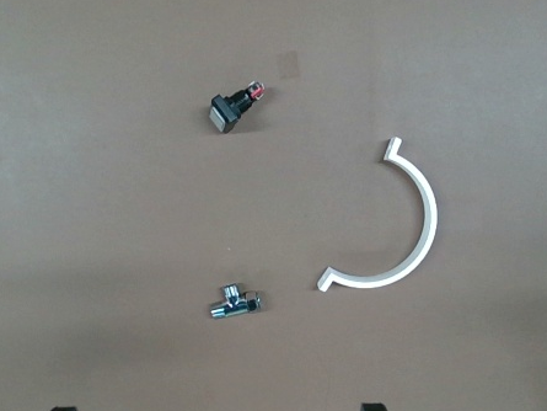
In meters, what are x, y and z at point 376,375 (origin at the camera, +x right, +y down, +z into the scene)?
(0.127, 0.210, 0.580)

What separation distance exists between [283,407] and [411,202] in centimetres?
29.7

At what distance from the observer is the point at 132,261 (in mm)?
570

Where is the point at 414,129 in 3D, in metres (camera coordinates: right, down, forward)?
(0.162, -0.086, 0.562)

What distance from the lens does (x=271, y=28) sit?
55.4cm

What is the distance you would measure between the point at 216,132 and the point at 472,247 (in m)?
0.331

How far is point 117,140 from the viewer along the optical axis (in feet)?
1.840

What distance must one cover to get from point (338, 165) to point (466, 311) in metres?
0.235

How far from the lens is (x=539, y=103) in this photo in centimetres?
56.1

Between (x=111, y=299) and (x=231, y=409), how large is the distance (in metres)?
0.204

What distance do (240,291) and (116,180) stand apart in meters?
0.199

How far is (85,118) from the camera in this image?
55.9 centimetres

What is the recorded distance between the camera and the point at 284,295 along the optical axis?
22.57 inches

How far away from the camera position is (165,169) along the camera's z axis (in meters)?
0.563

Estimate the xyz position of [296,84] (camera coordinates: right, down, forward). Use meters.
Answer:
(0.026, -0.138, 0.558)

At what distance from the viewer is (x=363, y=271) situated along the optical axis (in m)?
0.572

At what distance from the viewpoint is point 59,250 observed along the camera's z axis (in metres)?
0.569

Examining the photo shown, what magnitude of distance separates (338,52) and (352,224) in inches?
7.78
